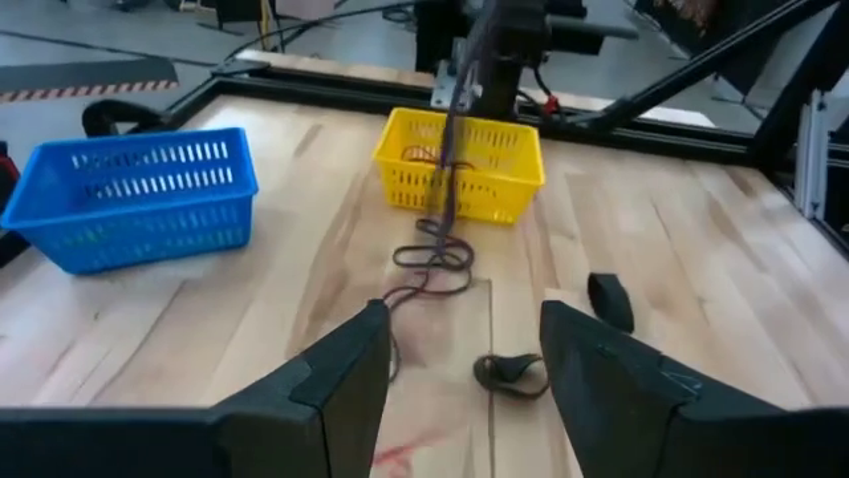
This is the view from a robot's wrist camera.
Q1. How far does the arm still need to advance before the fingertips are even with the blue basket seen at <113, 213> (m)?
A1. 0.174 m

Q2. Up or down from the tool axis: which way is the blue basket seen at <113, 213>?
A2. Down

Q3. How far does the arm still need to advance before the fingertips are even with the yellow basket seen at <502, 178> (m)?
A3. 0.271 m

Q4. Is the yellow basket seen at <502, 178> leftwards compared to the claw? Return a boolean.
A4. False

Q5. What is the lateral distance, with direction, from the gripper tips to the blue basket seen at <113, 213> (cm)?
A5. 21.9 cm to the left

